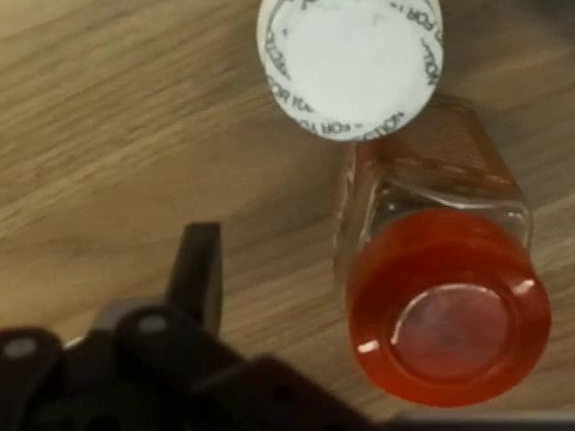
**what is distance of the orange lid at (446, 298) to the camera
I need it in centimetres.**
15.1 cm

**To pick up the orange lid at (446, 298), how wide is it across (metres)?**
0.041 m

